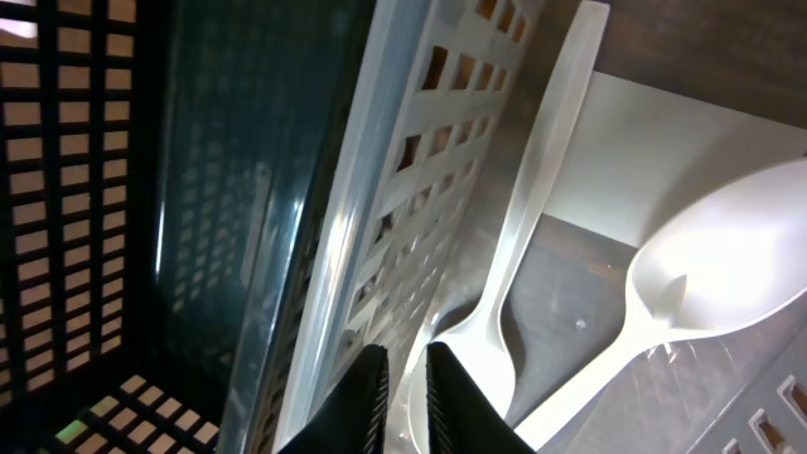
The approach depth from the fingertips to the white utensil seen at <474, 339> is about 5.2 centimetres.
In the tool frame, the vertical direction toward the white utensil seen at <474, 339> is down.
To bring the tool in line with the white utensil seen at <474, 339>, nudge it right.
